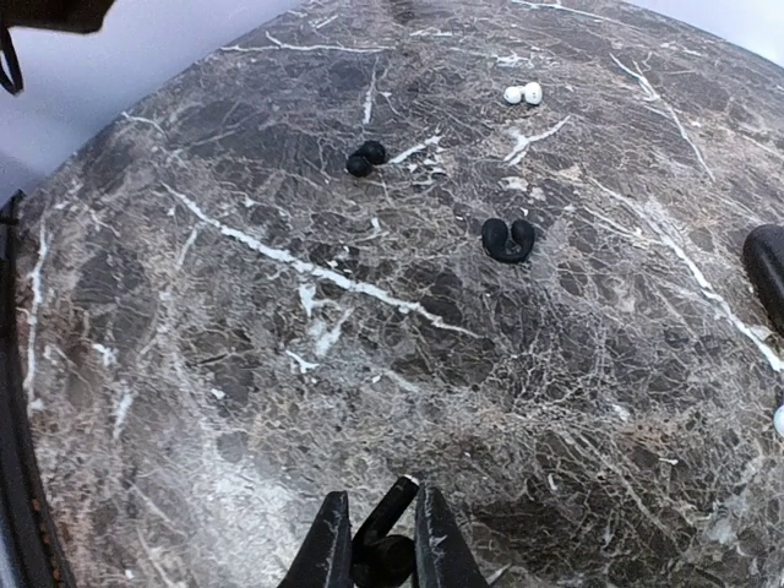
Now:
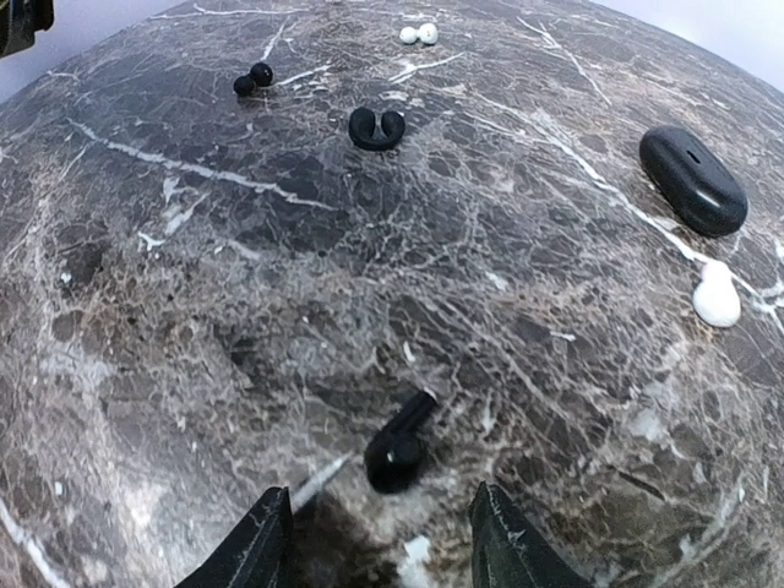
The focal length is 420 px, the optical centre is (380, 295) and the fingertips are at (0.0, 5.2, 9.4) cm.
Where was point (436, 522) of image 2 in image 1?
out of view
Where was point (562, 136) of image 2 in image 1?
[674, 233]
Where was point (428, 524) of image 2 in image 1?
out of view
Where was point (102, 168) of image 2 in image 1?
[223, 261]
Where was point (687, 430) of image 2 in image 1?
[751, 533]
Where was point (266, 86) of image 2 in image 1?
[379, 164]
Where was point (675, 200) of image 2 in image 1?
[770, 308]
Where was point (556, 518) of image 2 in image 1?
out of view
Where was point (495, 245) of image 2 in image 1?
[620, 375]
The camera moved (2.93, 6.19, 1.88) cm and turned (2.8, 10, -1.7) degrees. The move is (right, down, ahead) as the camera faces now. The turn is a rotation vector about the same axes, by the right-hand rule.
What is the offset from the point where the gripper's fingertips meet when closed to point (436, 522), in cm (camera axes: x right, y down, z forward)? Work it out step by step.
Same point in image 1: out of view, so can't triangulate
Depth ≈ 9.6 cm
Right of the camera ≈ 1.4 cm
Down from the camera ≈ 5.8 cm
Offset = (right, down, depth) − fingertips = (1.4, 5.8, 9.6) − (0.0, 5.2, 9.4) = (1.4, 0.6, 0.2) cm
Between the fingers? yes
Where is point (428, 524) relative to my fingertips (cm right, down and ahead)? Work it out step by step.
Same point in image 1: out of view, so can't triangulate
Depth ≈ 9.5 cm
Right of the camera ≈ 1.2 cm
Down from the camera ≈ 5.8 cm
Offset = (right, down, depth) − fingertips = (1.2, 5.8, 9.5) − (0.0, 5.2, 9.4) = (1.2, 0.6, 0.1) cm
Between the fingers? yes
